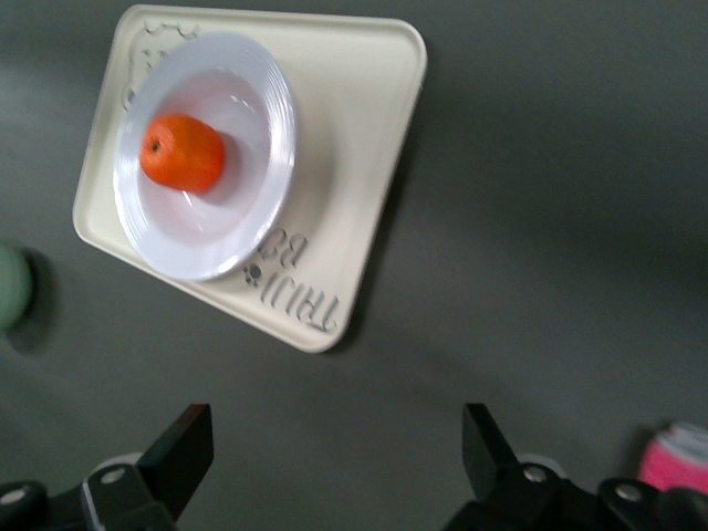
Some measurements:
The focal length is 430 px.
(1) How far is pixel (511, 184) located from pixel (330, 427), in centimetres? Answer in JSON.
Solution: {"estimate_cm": 23.2}
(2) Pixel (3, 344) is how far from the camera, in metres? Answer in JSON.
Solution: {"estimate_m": 0.571}
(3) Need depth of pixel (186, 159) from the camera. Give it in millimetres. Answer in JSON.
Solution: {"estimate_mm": 368}
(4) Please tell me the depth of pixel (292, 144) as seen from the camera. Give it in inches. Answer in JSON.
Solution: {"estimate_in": 13.0}
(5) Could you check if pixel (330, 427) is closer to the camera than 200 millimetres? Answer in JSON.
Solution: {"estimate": false}
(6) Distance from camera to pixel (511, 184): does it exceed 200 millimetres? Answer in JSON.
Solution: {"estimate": true}
